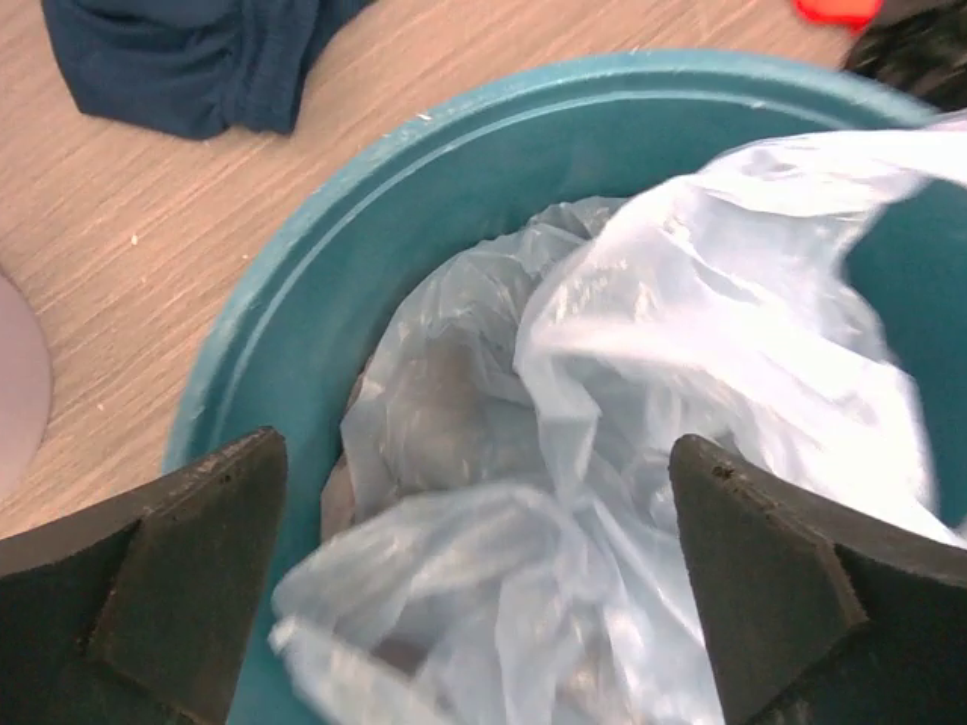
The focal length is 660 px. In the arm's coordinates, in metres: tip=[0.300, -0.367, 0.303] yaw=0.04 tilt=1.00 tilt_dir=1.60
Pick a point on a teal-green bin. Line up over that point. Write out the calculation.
Teal-green bin: pixel (597, 124)
Where the gripper would land: (480, 449)
Gap right in the image ≈ 0.031 m
Gap up in the image ≈ 0.084 m
Image right, in the arm's axes = (cos(yaw), sin(yaw)) = (cos(0.04), sin(0.04)) = (0.999, 0.040)
Image up, in the arm's axes = (-sin(yaw), cos(yaw)) = (-0.040, 0.999)
Move = gap right · image right + gap up · image up = 0.031 · (0.999, 0.040) + 0.084 · (-0.040, 0.999) = (0.028, 0.085) m
Goal = tip + move = (0.300, -0.367) + (0.028, 0.085) = (0.328, -0.282) m
Distance to move = √(0.028² + 0.085²) = 0.089 m
Lined up before moving (within 0.02 m)? 0.089 ≥ 0.02, so no
